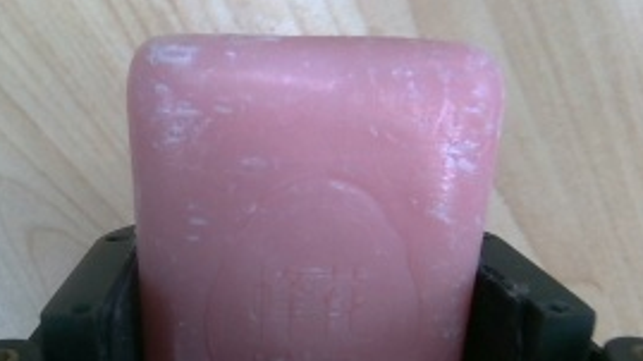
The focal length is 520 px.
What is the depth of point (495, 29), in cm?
13.2
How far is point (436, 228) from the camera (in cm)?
6.4
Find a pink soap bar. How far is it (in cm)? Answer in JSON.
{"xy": [316, 139], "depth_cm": 5.9}
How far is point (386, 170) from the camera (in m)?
0.061
